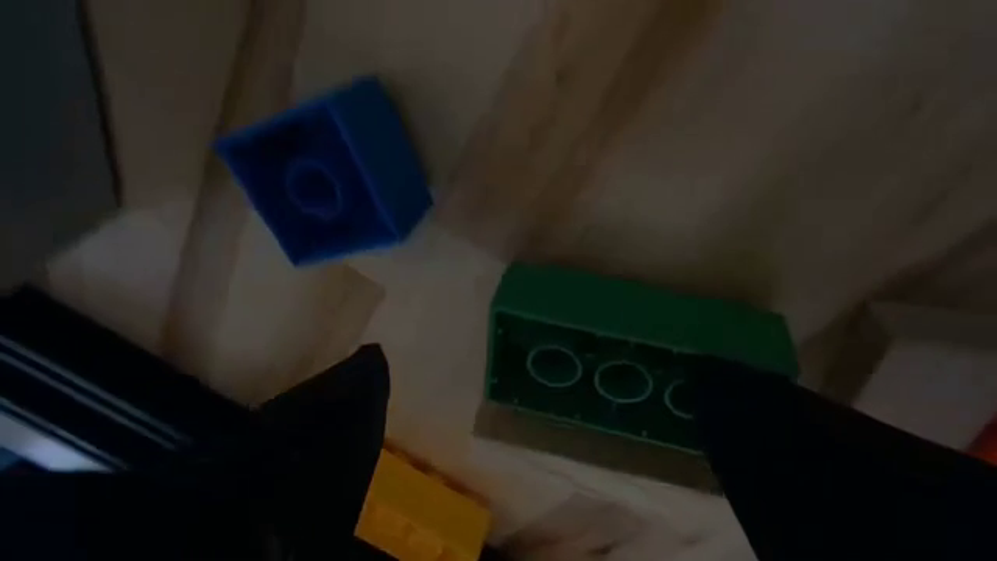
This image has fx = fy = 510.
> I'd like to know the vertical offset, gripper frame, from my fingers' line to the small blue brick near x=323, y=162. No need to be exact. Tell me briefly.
Target offset 4 centimeters up.
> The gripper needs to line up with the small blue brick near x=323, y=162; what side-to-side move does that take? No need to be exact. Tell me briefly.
Looks like 5 centimeters to the left.
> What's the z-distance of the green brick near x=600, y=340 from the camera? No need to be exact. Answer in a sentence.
It's roughly 12 centimeters from the lens.
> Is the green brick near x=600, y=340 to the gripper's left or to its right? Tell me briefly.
Easy: right.
